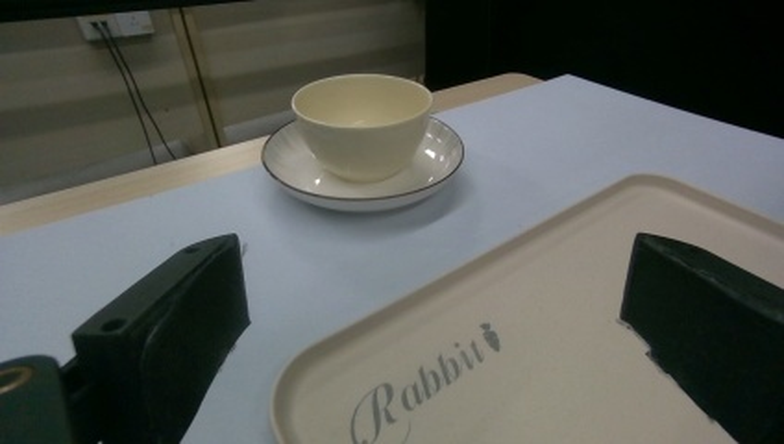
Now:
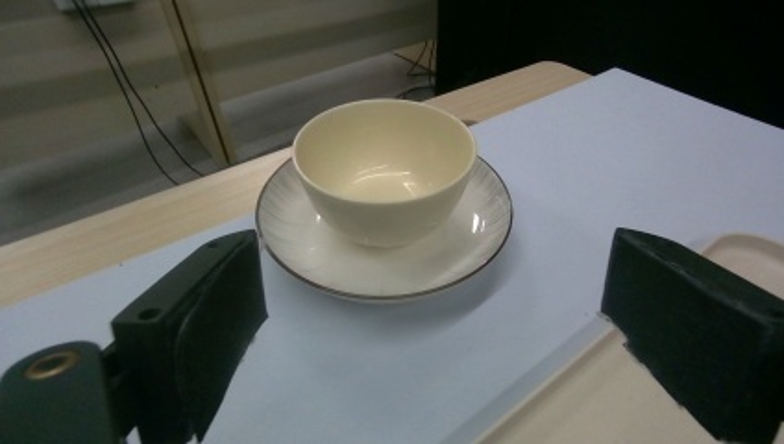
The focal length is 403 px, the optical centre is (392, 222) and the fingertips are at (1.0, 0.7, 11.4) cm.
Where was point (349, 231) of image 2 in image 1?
[334, 161]
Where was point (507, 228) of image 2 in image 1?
[459, 161]
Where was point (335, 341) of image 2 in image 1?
[322, 238]
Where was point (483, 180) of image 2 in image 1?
[440, 132]
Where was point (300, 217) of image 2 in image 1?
[296, 164]
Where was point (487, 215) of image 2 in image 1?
[443, 152]
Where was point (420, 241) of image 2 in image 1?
[391, 178]
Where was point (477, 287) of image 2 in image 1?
[437, 209]
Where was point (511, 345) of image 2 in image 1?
[460, 242]
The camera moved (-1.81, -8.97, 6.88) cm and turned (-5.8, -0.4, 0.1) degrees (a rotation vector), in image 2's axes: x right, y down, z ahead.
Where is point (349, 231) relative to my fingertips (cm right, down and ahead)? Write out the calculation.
In image 1: (334, 161)
Lens distortion: small
Corrected for the turn = (334, 161) rotated by (5.8, 0.4, -0.1) degrees = (336, 119)
Disparity in y = 119 − 231 = -112 px
Pixels from centre = 119 − 222 = -103 px
Depth = (focal length × move down − pixels from centre × move ahead) / disparity = (403 × (-8.97) − (-103) × 6.88) / (-112) = (-3614.91 − (-708.64)) / (-112) = -2906.27 / (-112) = 25.9 cm
Right of the camera = (x − centre x) × depth / focal length = (349 − 392) × 25.9 / 403 = -2.8 cm
Down from the camera = (y − centre y) × depth / focal length = (231 − 222) × 25.9 / 403 = 0.6 cm
Offset = (right, down, depth) − fingertips = (-2.8, 0.6, 25.9) − (1.0, 0.7, 11.4) = (-3.8, -0.1, 14.5) cm
Between the fingers? no
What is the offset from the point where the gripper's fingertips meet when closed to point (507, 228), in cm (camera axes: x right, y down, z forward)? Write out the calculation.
In image 1: (459, 161)
Lens distortion: small
Corrected for the turn = (459, 161) rotated by (5.8, 0.4, -0.1) degrees = (463, 118)
Disparity in y = 118 − 228 = -110 px
Pixels from centre = 118 − 222 = -104 px
Depth = (focal length × move down − pixels from centre × move ahead) / disparity = (403 × (-8.97) − (-104) × 6.88) / (-110) = (-3614.91 − (-715.52)) / (-110) = -2899.39 / (-110) = 26.4 cm
Right of the camera = (x − centre x) × depth / focal length = (507 − 392) × 26.4 / 403 = 7.5 cm
Down from the camera = (y − centre y) × depth / focal length = (228 − 222) × 26.4 / 403 = 0.4 cm
Offset = (right, down, depth) − fingertips = (7.5, 0.4, 26.4) − (1.0, 0.7, 11.4) = (6.5, -0.3, 15.0) cm
Between the fingers? no
